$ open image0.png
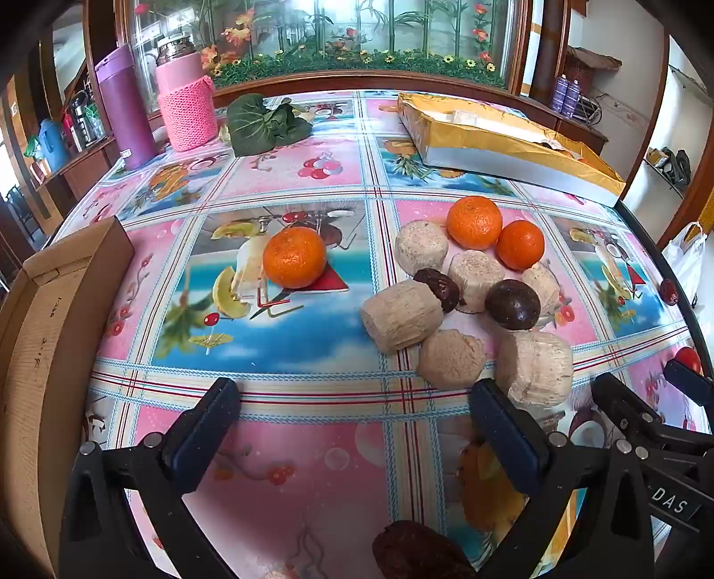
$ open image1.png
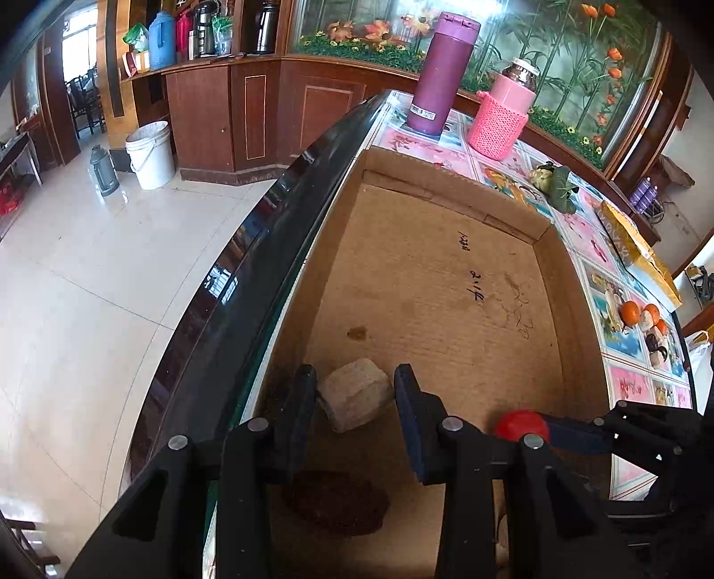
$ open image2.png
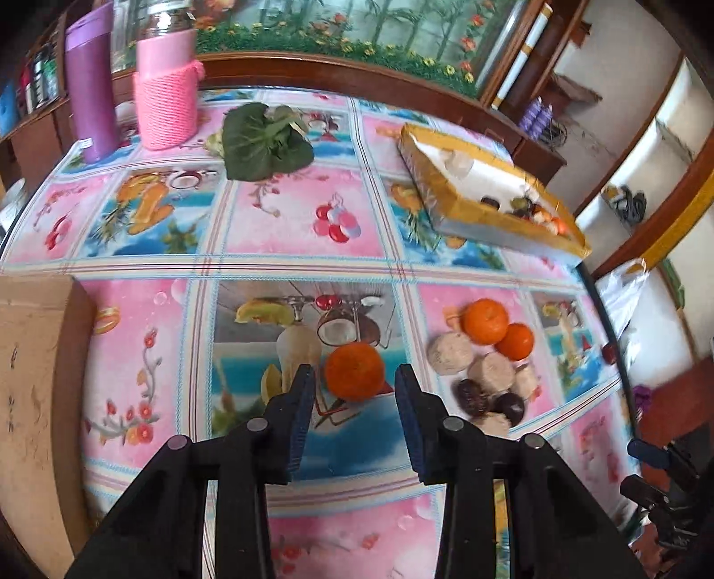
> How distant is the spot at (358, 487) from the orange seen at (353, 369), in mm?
70
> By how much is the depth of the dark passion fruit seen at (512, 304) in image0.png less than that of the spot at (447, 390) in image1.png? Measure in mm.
39
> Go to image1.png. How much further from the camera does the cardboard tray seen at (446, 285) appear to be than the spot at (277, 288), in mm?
25
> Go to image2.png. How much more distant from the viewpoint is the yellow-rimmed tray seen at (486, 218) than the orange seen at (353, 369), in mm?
93
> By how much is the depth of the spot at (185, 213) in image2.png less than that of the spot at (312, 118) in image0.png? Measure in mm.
144
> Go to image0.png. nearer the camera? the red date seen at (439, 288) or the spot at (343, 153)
red date seen at (439, 288)
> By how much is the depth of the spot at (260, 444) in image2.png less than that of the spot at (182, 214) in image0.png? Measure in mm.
125
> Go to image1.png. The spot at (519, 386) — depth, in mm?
152
